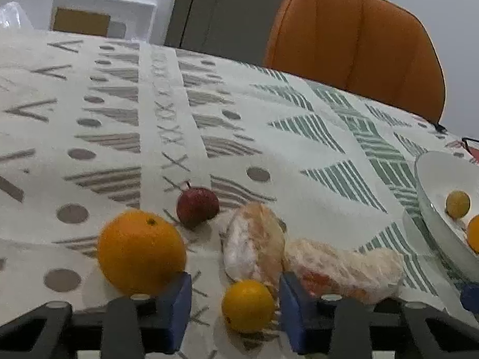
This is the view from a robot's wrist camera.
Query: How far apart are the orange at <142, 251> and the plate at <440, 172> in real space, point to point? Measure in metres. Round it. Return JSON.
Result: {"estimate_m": 0.31}
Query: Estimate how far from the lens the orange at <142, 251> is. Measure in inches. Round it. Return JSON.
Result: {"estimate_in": 6}
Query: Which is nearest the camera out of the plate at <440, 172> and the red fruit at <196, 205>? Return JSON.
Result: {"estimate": "red fruit"}
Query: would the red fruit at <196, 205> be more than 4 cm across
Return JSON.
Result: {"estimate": false}
